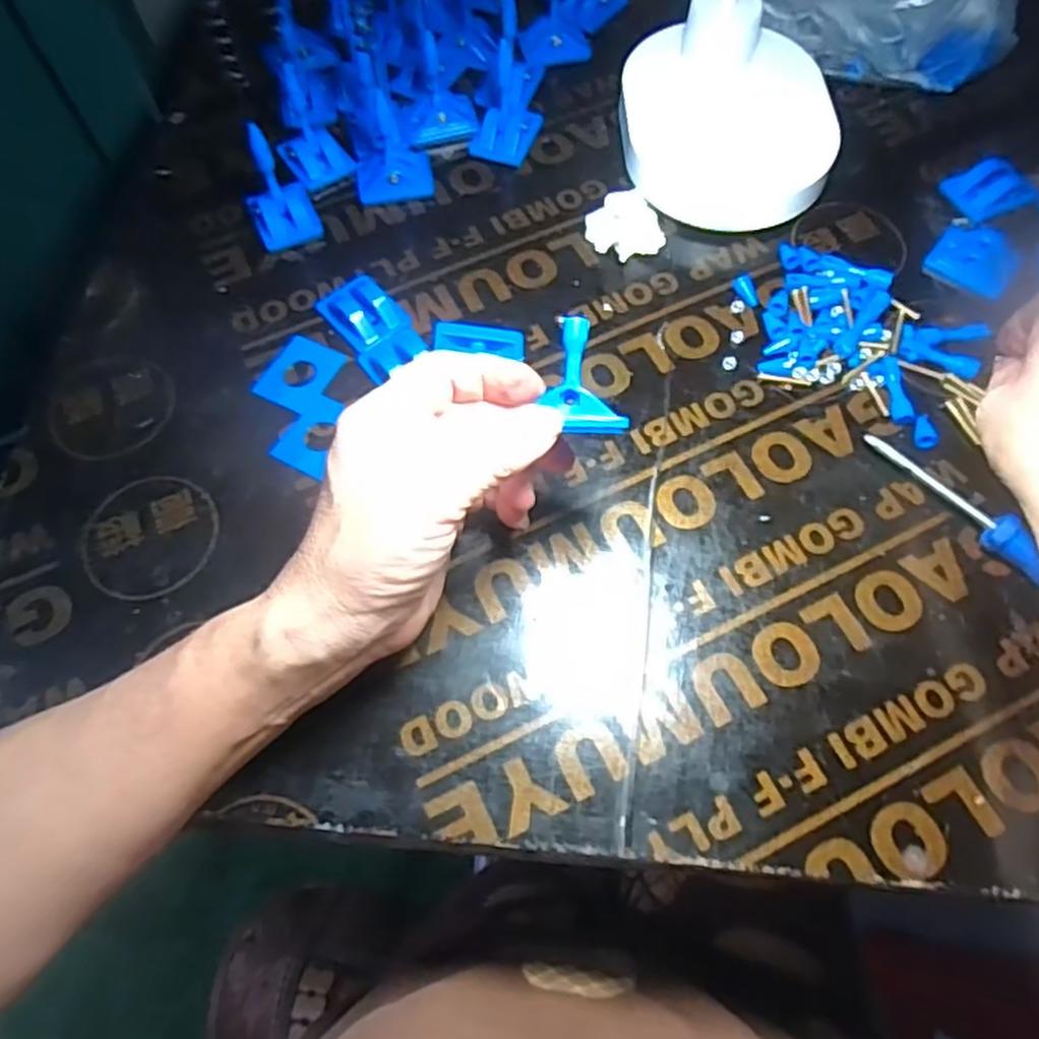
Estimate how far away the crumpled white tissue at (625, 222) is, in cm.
41.7
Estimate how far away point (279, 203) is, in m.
0.394
